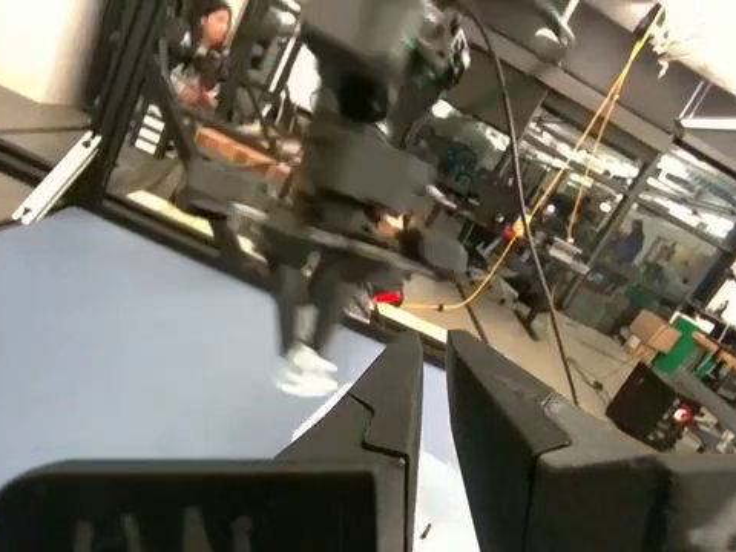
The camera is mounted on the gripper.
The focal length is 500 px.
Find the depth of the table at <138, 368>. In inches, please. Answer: It's 21.7 inches away.
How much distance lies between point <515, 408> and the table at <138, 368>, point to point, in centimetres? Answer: It comes to 55.8 centimetres.
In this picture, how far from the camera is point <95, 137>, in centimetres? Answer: About 70.2 centimetres.
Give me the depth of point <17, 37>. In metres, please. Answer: The camera is 3.393 metres from point <17, 37>.
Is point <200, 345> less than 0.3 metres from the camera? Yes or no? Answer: No
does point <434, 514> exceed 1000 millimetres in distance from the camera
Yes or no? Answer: No
